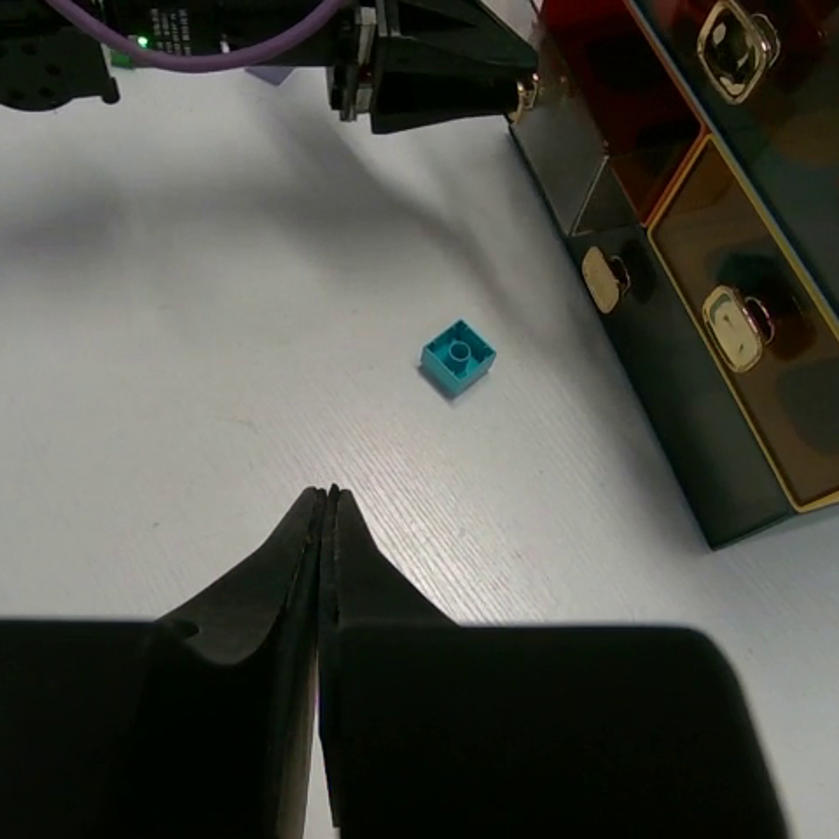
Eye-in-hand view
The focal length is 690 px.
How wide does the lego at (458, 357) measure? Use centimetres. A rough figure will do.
4 cm
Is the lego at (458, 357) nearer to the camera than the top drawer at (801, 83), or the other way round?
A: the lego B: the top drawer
B
